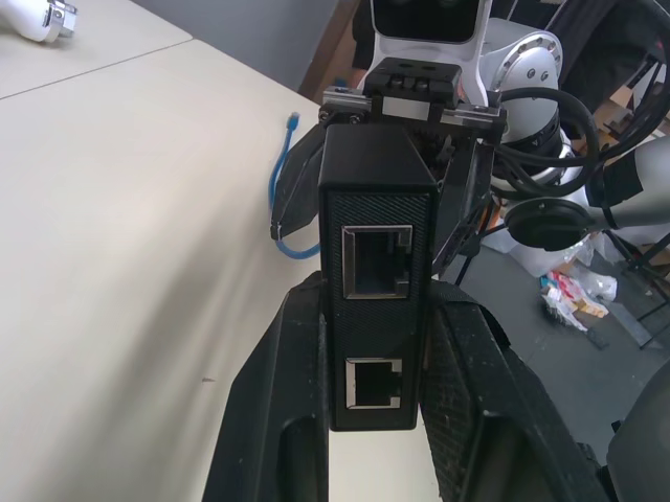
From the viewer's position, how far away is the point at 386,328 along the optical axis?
81 millimetres

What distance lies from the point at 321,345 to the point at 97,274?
0.194m

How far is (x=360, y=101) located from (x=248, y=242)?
0.155 meters

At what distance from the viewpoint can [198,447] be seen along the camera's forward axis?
0.596 ft

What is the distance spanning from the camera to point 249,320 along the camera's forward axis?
24.3 centimetres

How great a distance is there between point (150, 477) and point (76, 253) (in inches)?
4.96

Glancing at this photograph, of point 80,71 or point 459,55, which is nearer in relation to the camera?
point 459,55

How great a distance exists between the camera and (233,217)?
0.304 meters

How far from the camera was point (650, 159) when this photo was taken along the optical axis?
276 mm

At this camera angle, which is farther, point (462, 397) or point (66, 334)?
point (66, 334)

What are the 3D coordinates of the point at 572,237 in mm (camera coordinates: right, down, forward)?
(180, -12, 310)

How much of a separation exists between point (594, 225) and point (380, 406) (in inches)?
11.56

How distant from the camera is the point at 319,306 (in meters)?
0.080

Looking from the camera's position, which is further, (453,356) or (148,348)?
(148,348)

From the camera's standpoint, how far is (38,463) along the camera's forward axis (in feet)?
0.499

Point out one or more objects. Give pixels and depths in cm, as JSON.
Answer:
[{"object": "box", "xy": [378, 260], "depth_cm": 7.7}]

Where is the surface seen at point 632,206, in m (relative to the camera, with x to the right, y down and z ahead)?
(0.214, -0.034, 0.292)

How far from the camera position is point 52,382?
0.173m
